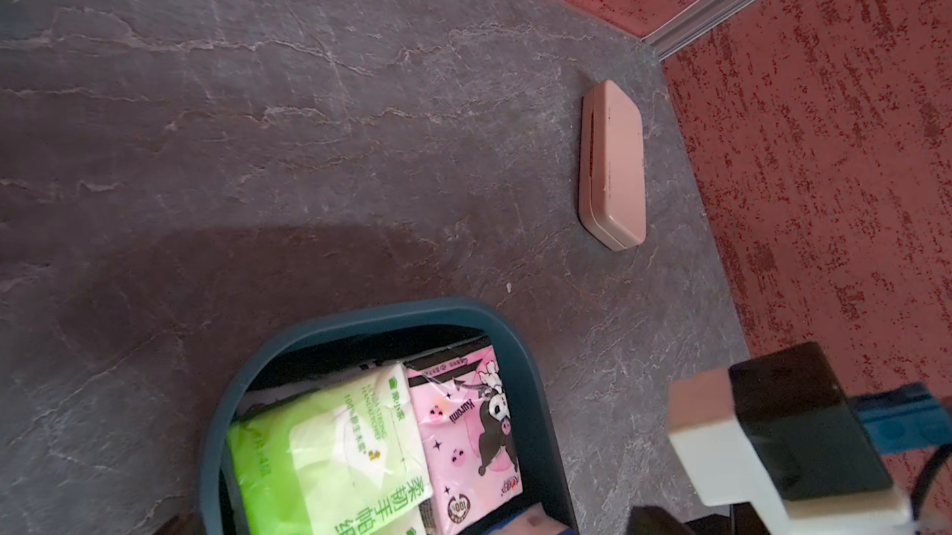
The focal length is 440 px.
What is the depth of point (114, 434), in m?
0.173
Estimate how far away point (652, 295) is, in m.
0.470
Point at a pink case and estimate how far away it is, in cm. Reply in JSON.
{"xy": [613, 154], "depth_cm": 42.3}
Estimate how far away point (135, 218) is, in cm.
19.4
